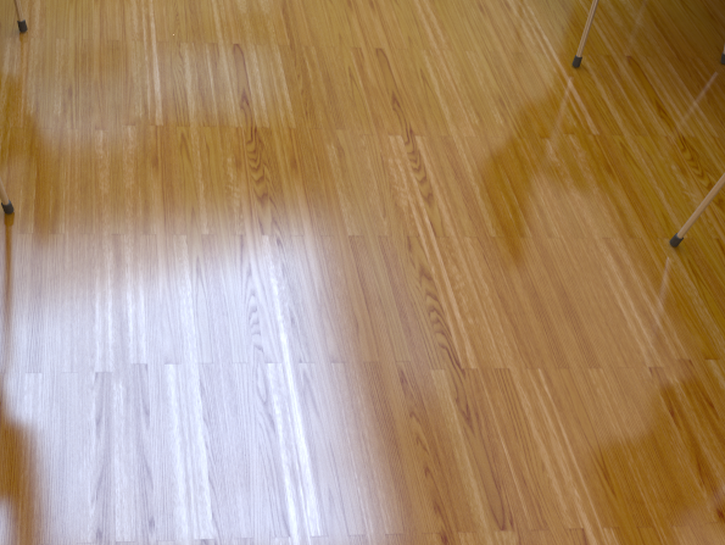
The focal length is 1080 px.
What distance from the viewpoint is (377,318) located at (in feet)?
5.91

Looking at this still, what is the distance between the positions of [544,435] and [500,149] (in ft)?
2.25

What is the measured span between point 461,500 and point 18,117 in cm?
112

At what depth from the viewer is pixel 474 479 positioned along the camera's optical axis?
160 cm

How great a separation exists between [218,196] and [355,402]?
508 mm

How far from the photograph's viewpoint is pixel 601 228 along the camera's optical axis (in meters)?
2.02

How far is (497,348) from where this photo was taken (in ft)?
5.86

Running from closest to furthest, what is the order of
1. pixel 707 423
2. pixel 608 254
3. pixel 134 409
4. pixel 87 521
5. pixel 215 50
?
1. pixel 87 521
2. pixel 134 409
3. pixel 707 423
4. pixel 608 254
5. pixel 215 50

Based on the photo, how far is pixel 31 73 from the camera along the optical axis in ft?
7.06

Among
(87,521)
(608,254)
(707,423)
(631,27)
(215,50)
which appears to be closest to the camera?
(87,521)

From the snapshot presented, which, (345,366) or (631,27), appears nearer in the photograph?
(345,366)

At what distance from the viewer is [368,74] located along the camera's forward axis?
228 centimetres

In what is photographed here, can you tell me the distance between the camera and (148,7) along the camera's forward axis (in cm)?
236

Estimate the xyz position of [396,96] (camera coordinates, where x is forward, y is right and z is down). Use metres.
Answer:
(2.23, 0.07, -0.37)

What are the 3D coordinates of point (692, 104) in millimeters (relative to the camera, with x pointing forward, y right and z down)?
(2331, 714, -364)

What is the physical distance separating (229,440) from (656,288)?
32.0 inches

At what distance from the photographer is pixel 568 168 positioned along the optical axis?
2.13 metres

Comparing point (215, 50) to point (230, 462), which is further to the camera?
point (215, 50)

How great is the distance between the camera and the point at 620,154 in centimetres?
218

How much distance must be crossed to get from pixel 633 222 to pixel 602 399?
0.44 meters

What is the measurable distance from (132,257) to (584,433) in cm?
79

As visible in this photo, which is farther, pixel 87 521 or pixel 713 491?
pixel 713 491

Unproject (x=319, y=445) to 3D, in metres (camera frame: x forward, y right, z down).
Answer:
(1.61, -0.06, 0.25)
